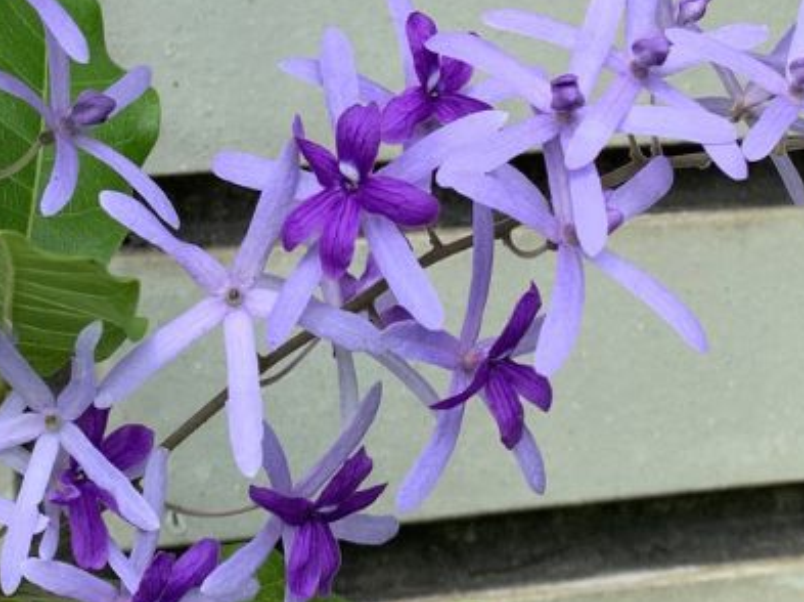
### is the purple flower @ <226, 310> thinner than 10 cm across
yep

